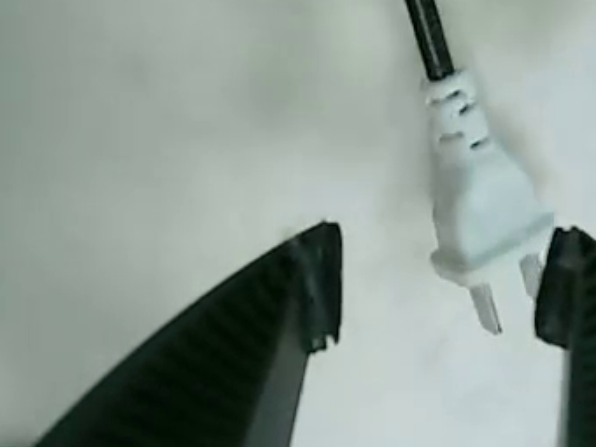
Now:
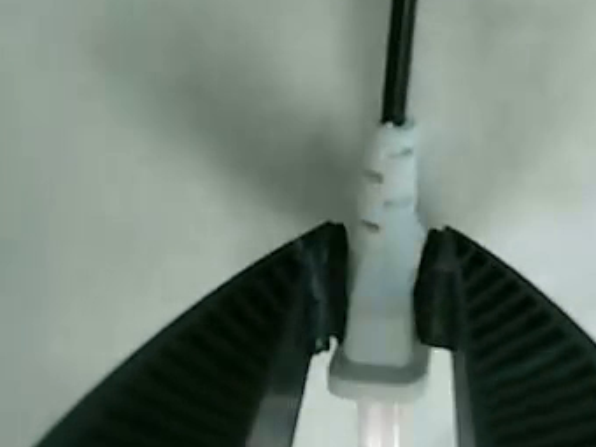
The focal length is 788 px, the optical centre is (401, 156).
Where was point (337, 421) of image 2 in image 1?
[346, 339]
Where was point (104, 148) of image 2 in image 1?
[143, 142]
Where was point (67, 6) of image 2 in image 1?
[104, 40]
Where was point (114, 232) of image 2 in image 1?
[159, 205]
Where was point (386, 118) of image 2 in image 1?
moved
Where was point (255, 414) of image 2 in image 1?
on the gripper
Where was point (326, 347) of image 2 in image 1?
on the gripper
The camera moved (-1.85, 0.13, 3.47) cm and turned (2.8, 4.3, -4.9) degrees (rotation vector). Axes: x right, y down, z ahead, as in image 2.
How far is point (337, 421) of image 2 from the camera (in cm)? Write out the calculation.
Same point in image 1: (346, 339)
Lens distortion: small
With the camera's turn undone = (346, 339) rotated by (-2.8, -4.3, 4.9) degrees = (268, 374)
Parallax in x = 268 − 337 = -69 px
Pixels from centre = 268 − 401 = -133 px
Depth = (focal length × move right − pixels from centre × move ahead) / parallax = (788 × (-1.85) − (-133) × 3.47) / (-69) = (-1457.8 − (-461.51)) / (-69) = -996.29 / (-69) = 14.4 cm
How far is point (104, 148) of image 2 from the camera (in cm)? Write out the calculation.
Same point in image 1: (143, 142)
Lens distortion: small
With the camera's turn undone = (143, 142) rotated by (-2.8, -4.3, 4.9) degrees = (76, 155)
Parallax in x = 76 − 104 = -28 px
Pixels from centre = 76 − 401 = -325 px
Depth = (focal length × move right − pixels from centre × move ahead) / parallax = (788 × (-1.85) − (-325) × 3.47) / (-28) = (-1457.8 − (-1127.75)) / (-28) = -330.05 / (-28) = 11.8 cm
